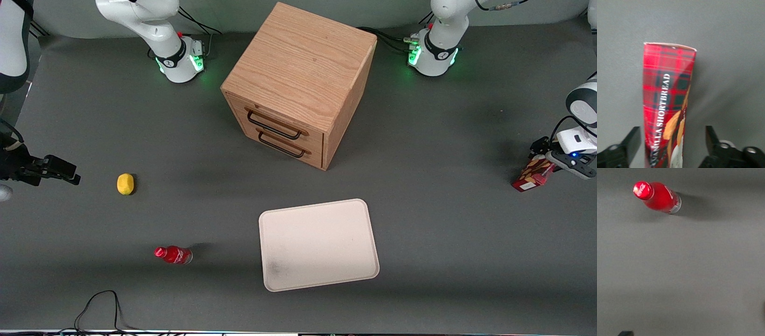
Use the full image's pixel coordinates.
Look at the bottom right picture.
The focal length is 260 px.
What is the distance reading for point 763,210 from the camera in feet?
1.878

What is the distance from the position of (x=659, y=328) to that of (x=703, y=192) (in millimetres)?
351

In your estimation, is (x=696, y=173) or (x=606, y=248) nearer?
(x=696, y=173)

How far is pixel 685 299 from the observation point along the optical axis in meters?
0.628

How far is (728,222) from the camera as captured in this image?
1.931ft

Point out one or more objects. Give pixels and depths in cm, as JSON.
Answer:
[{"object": "small red bottle", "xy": [658, 197], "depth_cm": 45.1}]

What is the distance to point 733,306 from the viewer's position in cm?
61.0

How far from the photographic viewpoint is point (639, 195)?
419 millimetres

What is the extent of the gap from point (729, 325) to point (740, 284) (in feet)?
0.350

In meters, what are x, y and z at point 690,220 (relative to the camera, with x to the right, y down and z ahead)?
(0.022, -0.075, 0.602)

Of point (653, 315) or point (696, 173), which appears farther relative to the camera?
point (653, 315)

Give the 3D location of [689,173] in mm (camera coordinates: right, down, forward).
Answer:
(19, -182, 592)

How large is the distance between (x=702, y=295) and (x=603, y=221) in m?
0.295

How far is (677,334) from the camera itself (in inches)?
25.31

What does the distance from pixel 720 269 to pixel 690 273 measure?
7.3cm

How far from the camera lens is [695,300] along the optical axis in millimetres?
625

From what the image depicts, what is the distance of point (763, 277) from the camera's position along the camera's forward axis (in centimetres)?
59.0
